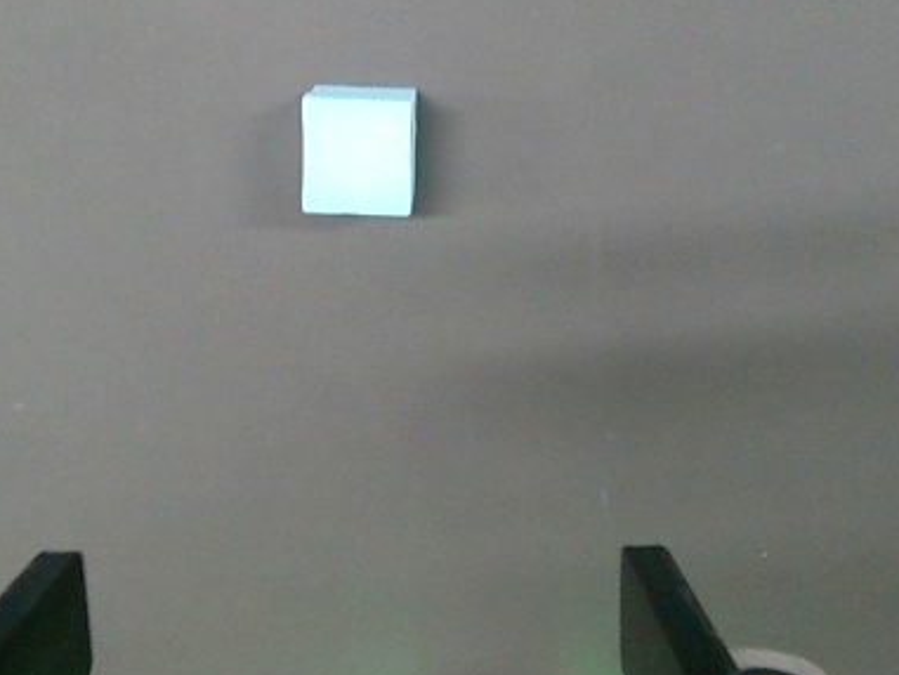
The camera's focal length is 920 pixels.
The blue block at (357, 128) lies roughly 0.345 m from the fingertips.
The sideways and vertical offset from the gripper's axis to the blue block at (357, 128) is 0.021 m to the left and 0.104 m up.
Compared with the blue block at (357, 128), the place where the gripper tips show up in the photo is lower.
